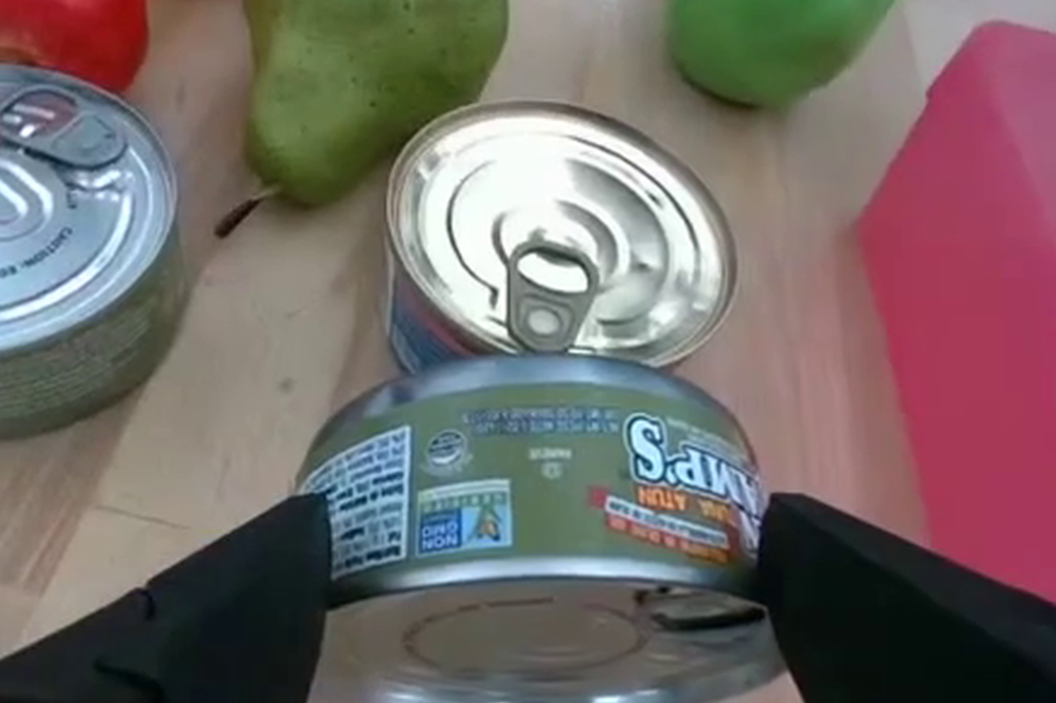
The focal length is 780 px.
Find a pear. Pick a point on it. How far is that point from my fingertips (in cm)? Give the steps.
Where the fingertips would meet: at (544, 523), depth ~ 10.9 cm
Pear: at (378, 22), depth ~ 20.2 cm
Ahead = object depth - fingertip depth = 20.2 - 10.9 = 9.3 cm
Right of the fingertips ~ -3.4 cm
Down from the fingertips ~ -11.4 cm
Straight-line distance = sqrt(ahead**2 + right**2 + down**2) = sqrt(9.3**2 + (-3.4)**2 + (-11.4)**2) = 15.1 cm
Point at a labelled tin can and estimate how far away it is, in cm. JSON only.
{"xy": [561, 247], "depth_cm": 18.3}
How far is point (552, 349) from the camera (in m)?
0.16
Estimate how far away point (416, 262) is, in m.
0.17
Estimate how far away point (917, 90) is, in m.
0.32
